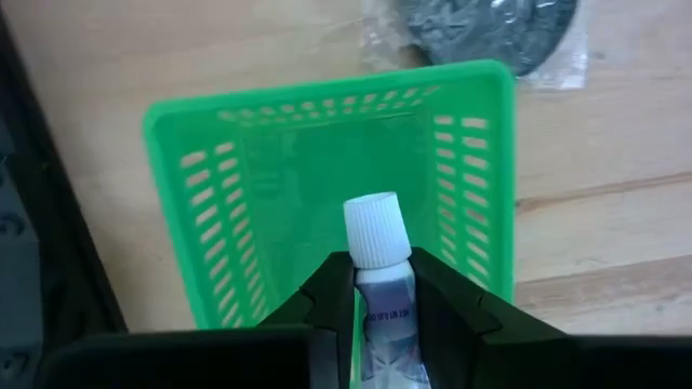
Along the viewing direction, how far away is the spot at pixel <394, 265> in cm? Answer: Its depth is about 9.2 cm.
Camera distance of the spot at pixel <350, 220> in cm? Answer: I'd say 9.9 cm.
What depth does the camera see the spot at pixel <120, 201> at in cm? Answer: Depth: 18.0 cm.
